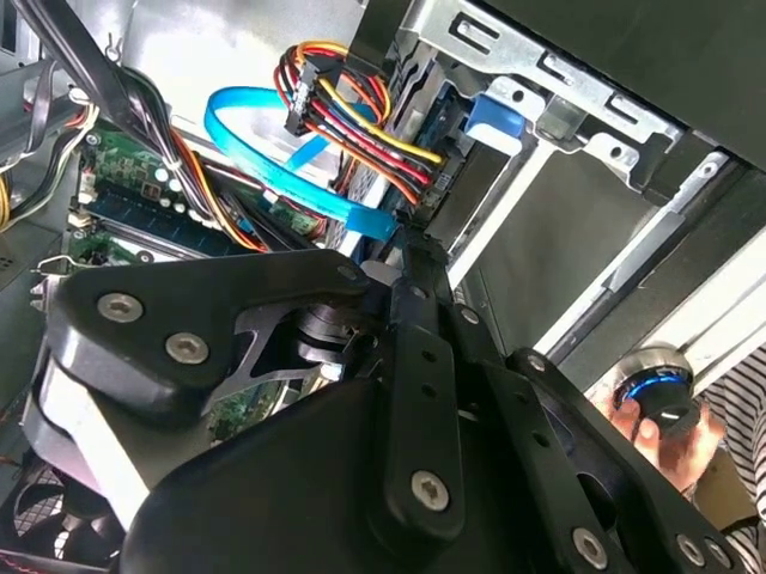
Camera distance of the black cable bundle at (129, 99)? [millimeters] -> 202
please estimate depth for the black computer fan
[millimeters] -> 311
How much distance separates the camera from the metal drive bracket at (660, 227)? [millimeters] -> 146
